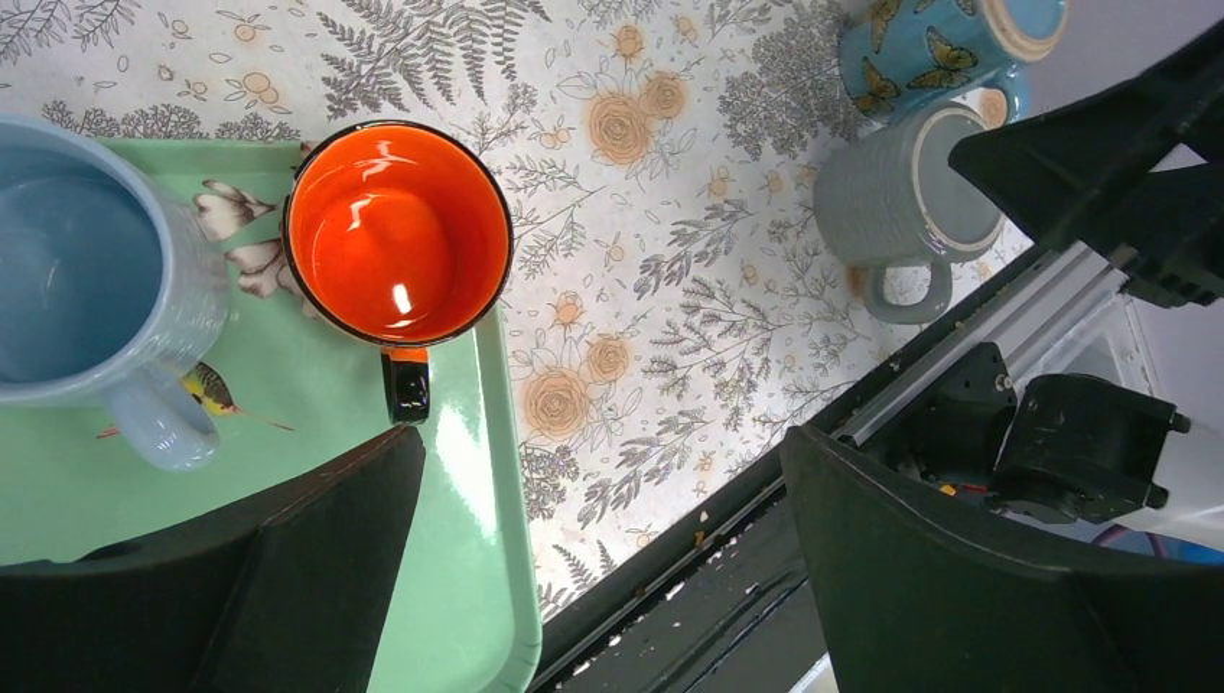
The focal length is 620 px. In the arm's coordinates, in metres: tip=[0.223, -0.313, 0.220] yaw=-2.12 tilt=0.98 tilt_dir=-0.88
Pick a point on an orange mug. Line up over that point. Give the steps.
Orange mug: pixel (397, 234)
Where the gripper would land: (445, 399)
Offset right in the image ≈ -0.027 m
Offset up in the image ≈ 0.086 m
Image right, in the arm's axes = (cos(yaw), sin(yaw)) = (cos(-2.12), sin(-2.12)) = (-0.522, -0.853)
Image up, in the arm's axes = (-sin(yaw), cos(yaw)) = (0.853, -0.522)
Move = offset right × image right + offset up × image up = -0.027 × (-0.522, -0.853) + 0.086 × (0.853, -0.522) = (0.087, -0.022) m
Goal = tip + move = (0.223, -0.313) + (0.087, -0.022) = (0.310, -0.335) m
Distance to move = √(0.087² + (-0.022)²) = 0.090 m
Already lined up (within 0.02 m)? 0.090 ≥ 0.02, so no
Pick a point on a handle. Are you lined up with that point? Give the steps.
Handle: pixel (163, 422)
Where the gripper would land: (445, 399)
Offset right in the image ≈ -0.113 m
Offset up in the image ≈ -0.003 m
Image right, in the arm's axes = (cos(yaw), sin(yaw)) = (cos(-2.12), sin(-2.12)) = (-0.522, -0.853)
Image up, in the arm's axes = (-sin(yaw), cos(yaw)) = (0.853, -0.522)
Move = offset right × image right + offset up × image up = -0.113 × (-0.522, -0.853) + (-0.003) × (0.853, -0.522) = (0.056, 0.098) m
Goal = tip + move = (0.223, -0.313) + (0.056, 0.098) = (0.279, -0.215) m
Distance to move = √(0.056² + 0.098²) = 0.113 m
Lined up (within 0.02 m)? 0.113 ≥ 0.02, so no
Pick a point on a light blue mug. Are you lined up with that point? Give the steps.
Light blue mug: pixel (928, 49)
Where the gripper would land: (445, 399)
Offset right in the image ≈ 0.287 m
Offset up in the image ≈ 0.224 m
Image right, in the arm's axes = (cos(yaw), sin(yaw)) = (cos(-2.12), sin(-2.12)) = (-0.522, -0.853)
Image up, in the arm's axes = (-sin(yaw), cos(yaw)) = (0.853, -0.522)
Move = offset right × image right + offset up × image up = 0.287 × (-0.522, -0.853) + 0.224 × (0.853, -0.522) = (0.041, -0.362) m
Goal = tip + move = (0.223, -0.313) + (0.041, -0.362) = (0.264, -0.675) m
Distance to move = √(0.041² + (-0.362)²) = 0.364 m
Lined up (within 0.02 m)? 0.364 ≥ 0.02, so no
